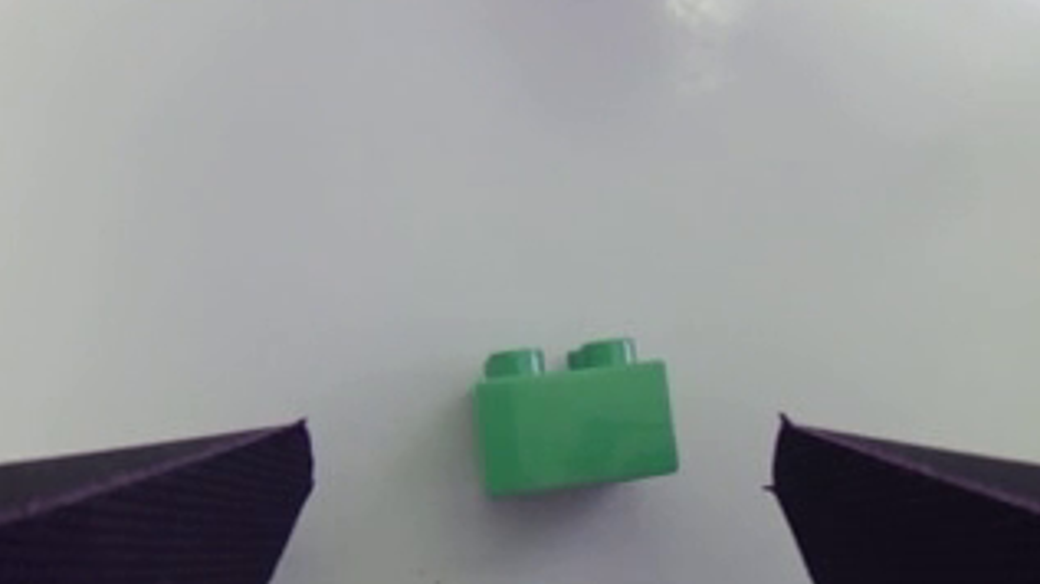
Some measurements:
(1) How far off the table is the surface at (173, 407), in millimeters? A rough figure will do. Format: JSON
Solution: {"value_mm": 0}
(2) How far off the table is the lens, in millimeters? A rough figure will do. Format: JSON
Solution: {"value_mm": 149}
